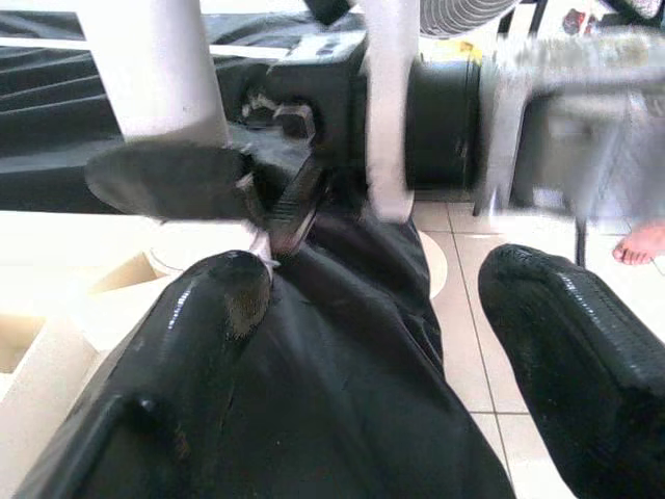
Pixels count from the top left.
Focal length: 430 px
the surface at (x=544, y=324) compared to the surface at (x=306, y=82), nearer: The surface at (x=544, y=324)
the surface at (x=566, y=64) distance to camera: 9.5cm
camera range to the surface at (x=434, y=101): 10.5cm
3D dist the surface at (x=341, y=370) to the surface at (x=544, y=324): 13.9cm
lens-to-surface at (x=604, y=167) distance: 9.5cm
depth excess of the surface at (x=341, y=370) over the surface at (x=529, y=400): 12.1cm
